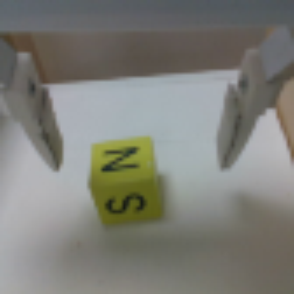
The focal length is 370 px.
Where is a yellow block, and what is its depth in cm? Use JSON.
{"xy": [131, 180], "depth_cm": 19.1}
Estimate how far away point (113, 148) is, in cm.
21.1
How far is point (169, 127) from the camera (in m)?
0.275
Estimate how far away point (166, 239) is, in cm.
20.5
